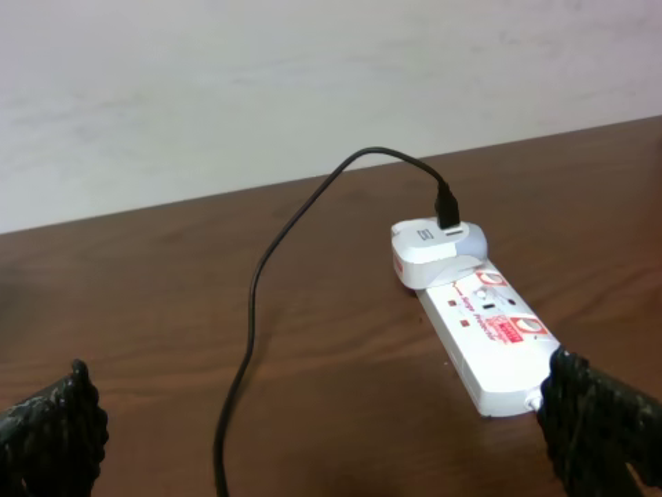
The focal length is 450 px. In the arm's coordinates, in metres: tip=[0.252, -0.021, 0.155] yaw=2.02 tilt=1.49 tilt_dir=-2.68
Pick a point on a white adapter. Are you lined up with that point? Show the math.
White adapter: at (436, 253)
Spot straight below the gripper: below the image
Offset right in the image ≈ 0.075 m
Offset up in the image ≈ 0.219 m
Image right, in the arm's axes = (cos(yaw), sin(yaw)) = (cos(2.02), sin(2.02)) = (-0.434, 0.901)
Image up, in the arm's axes = (-sin(yaw), cos(yaw)) = (-0.901, -0.434)
Move = offset right × image right + offset up × image up = 0.075 × (-0.434, 0.901) + 0.219 × (-0.901, -0.434) = (-0.230, -0.027) m
Goal = tip + move = (0.252, -0.021) + (-0.230, -0.027) = (0.022, -0.048) m
Length of the move = √((-0.230)² + (-0.027)²) = 0.232 m
Lined up (within 0.02 m)? 0.232 ≥ 0.02, so no
